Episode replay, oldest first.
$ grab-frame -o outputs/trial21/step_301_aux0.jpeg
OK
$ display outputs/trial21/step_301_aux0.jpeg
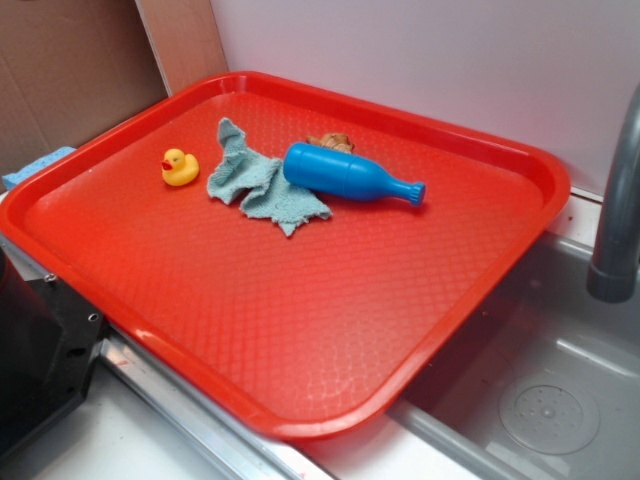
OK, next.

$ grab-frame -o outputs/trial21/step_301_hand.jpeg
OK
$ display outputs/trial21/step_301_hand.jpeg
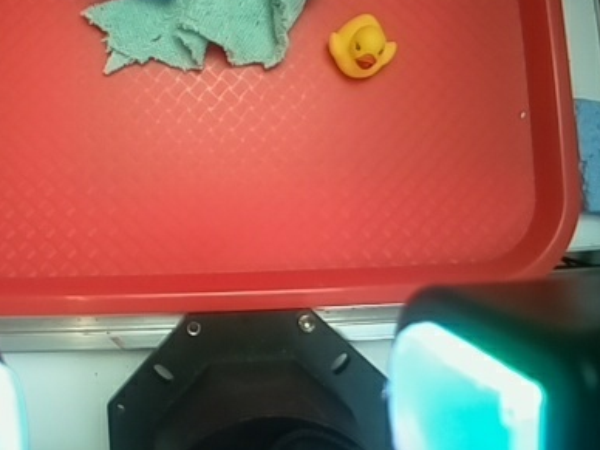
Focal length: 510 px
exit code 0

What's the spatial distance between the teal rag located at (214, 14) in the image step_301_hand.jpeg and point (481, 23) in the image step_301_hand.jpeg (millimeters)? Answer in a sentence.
Measured point to point, the teal rag located at (214, 14) in the image step_301_hand.jpeg and point (481, 23) in the image step_301_hand.jpeg are 156 mm apart.
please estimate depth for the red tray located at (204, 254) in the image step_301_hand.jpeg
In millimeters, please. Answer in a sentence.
The distance between the lens and the red tray located at (204, 254) in the image step_301_hand.jpeg is 280 mm.
